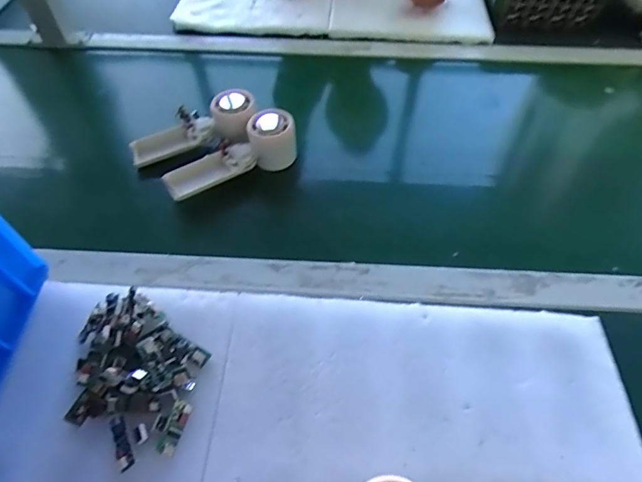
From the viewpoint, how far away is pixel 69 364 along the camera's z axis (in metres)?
0.373

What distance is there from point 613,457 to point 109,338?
40.5 centimetres

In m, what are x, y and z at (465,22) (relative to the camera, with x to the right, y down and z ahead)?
(0.250, -0.377, 0.772)

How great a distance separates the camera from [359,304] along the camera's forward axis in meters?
0.420

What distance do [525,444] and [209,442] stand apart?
0.796 ft

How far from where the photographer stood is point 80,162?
103.1 cm

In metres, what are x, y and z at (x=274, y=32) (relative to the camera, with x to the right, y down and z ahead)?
(-0.078, -0.354, 0.760)

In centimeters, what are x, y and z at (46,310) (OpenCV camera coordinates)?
(-24.5, 6.2, 40.0)

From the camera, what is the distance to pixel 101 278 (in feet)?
1.517

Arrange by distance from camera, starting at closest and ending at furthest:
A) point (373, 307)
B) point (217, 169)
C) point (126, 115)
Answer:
1. point (373, 307)
2. point (217, 169)
3. point (126, 115)

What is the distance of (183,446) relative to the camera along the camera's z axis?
33.9 cm

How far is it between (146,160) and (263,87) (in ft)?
2.228

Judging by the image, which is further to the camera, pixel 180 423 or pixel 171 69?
pixel 171 69

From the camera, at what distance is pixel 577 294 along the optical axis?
45.8 cm

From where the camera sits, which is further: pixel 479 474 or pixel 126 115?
pixel 126 115

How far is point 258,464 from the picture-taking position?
334mm

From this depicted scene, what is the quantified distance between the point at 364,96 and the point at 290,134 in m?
0.921

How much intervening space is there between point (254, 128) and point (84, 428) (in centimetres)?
35.8

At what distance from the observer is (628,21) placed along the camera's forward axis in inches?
30.93

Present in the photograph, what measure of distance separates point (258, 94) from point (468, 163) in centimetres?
124.7

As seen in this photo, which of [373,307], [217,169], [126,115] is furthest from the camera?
[126,115]

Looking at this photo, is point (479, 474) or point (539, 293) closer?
point (479, 474)

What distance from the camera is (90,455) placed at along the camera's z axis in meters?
0.339
